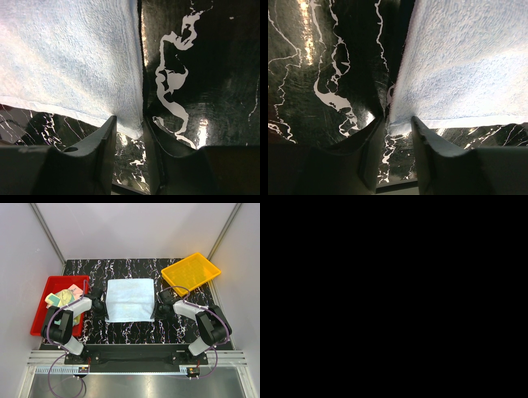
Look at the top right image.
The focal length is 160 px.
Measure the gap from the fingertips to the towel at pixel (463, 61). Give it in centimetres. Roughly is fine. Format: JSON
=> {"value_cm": 8}
